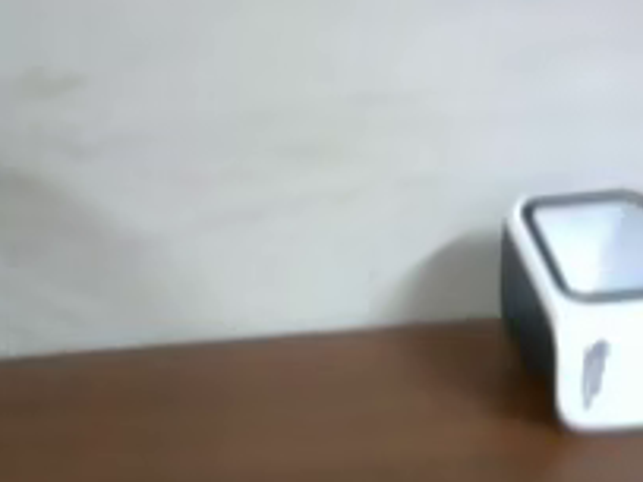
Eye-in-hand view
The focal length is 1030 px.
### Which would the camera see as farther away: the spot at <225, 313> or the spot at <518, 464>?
spot at <225, 313>

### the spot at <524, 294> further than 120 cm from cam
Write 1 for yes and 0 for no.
0

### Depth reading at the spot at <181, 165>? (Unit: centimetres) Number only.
61.4

